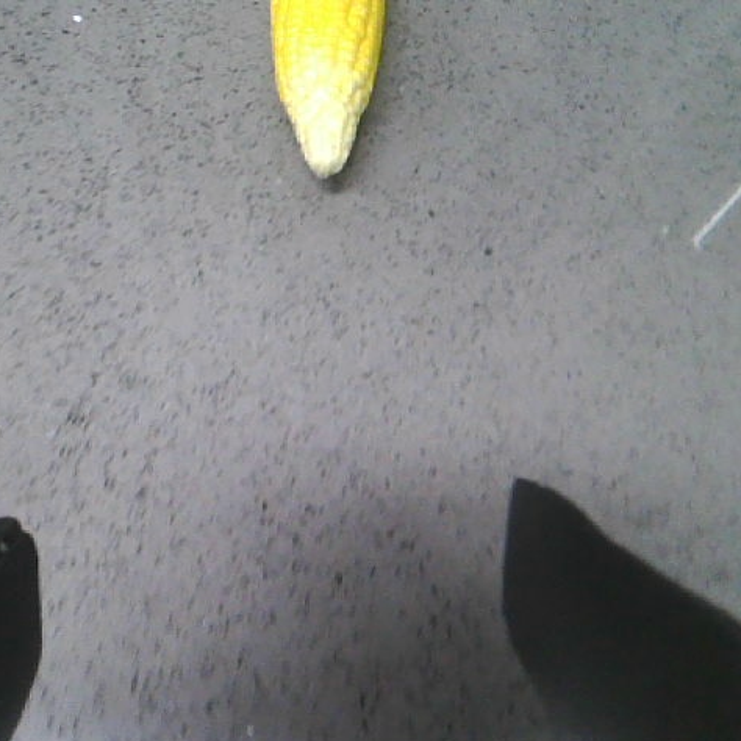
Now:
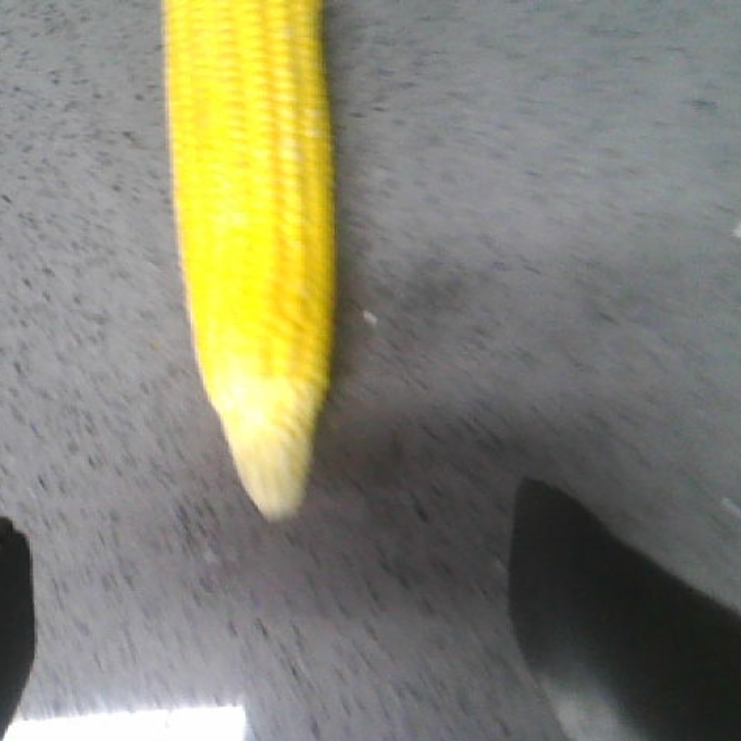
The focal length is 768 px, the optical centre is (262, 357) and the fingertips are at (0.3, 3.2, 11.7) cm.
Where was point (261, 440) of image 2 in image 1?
[324, 111]
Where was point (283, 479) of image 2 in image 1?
[336, 141]
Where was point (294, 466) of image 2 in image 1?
[344, 134]
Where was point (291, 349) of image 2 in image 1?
[353, 48]
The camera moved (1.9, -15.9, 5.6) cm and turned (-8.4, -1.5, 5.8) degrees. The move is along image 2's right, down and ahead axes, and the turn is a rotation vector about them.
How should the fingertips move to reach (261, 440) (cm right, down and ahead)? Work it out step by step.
Match in image 1: (324, 111)
Lens distortion: small
Corrected for the turn = (324, 111) rotated by (8.4, 1.5, -5.8) degrees = (316, -27)
Shift in y = -27 - 440 = -467 px
Pixels from centre = -27 - 357 = -384 px
Depth = (focal length * move down - pixels from centre * move ahead) / shift = (768 * (-15.9) - (-384) * 5.6) / (-467) = (-12211.2 - (-2150.4)) / (-467) = -10060.8 / (-467) = 21.5 cm
Right of the camera = (x - centre x) * depth / focal length = (261 - 262) * 21.5 / 768 = 0.0 cm
Down from the camera = (y - centre y) * depth / focal length = (440 - 357) * 21.5 / 768 = 2.3 cm
Offset = (right, down, depth) - fingertips = (0.0, 2.3, 21.5) - (0.3, 3.2, 11.7) = (-0.3, -0.9, 9.8) cm
Would the fingertips close on that exact spot? no
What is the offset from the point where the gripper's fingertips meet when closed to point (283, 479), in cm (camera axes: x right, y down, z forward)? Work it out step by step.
Match in image 1: (336, 141)
Lens distortion: small
Corrected for the turn = (336, 141) rotated by (8.4, 1.5, -5.8) degrees = (332, 5)
Shift in y = 5 - 479 = -474 px
Pixels from centre = 5 - 357 = -352 px
Depth = (focal length * move down - pixels from centre * move ahead) / shift = (768 * (-15.9) - (-352) * 5.6) / (-474) = (-12211.2 - (-1971.2)) / (-474) = -10240 / (-474) = 21.6 cm
Right of the camera = (x - centre x) * depth / focal length = (283 - 262) * 21.6 / 768 = 0.6 cm
Down from the camera = (y - centre y) * depth / focal length = (479 - 357) * 21.6 / 768 = 3.4 cm
Offset = (right, down, depth) - fingertips = (0.6, 3.4, 21.6) - (0.3, 3.2, 11.7) = (0.3, 0.2, 9.9) cm
Would the fingertips close on that exact spot? no
